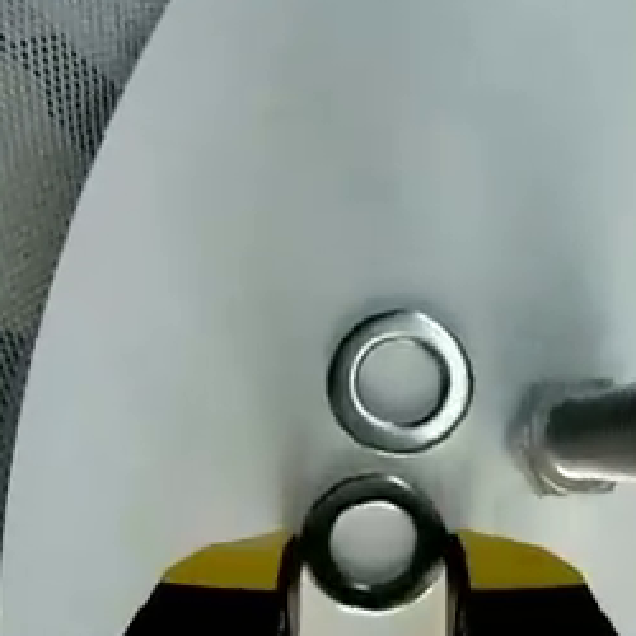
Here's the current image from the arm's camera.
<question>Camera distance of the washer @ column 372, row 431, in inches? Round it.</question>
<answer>5</answer>
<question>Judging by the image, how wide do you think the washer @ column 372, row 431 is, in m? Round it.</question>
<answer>0.04</answer>
